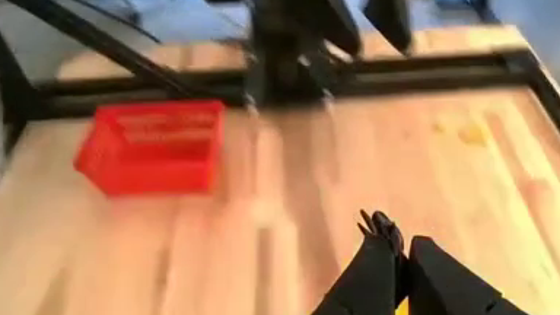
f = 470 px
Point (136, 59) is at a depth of 66.1 cm.
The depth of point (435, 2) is 262.6 cm.
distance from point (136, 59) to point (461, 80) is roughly 45.5 cm
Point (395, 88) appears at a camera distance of 68.6 cm.
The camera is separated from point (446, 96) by 66.8 cm.
